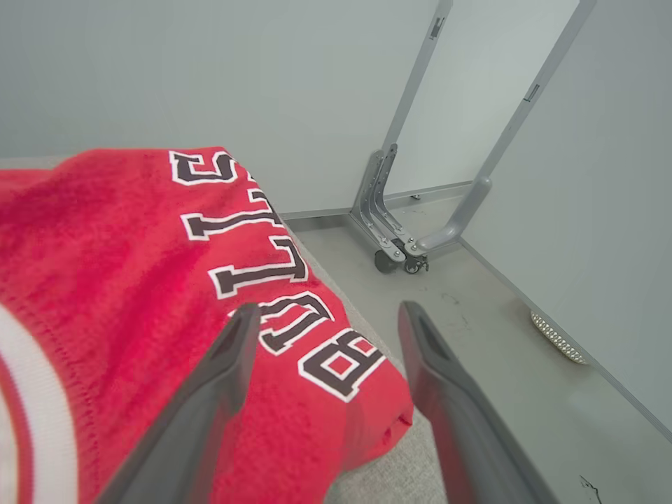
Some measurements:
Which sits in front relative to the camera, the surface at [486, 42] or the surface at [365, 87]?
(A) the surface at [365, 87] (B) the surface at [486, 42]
(A)
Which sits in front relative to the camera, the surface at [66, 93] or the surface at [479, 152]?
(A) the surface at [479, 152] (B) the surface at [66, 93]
(B)
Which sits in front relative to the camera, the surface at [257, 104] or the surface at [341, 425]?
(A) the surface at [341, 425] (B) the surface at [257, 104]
(A)
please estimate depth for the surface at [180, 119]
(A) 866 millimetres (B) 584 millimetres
(B)
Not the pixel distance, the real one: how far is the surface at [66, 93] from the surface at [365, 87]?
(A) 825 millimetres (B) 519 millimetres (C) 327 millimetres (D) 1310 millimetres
(B)
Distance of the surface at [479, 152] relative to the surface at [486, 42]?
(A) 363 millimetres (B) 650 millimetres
(A)
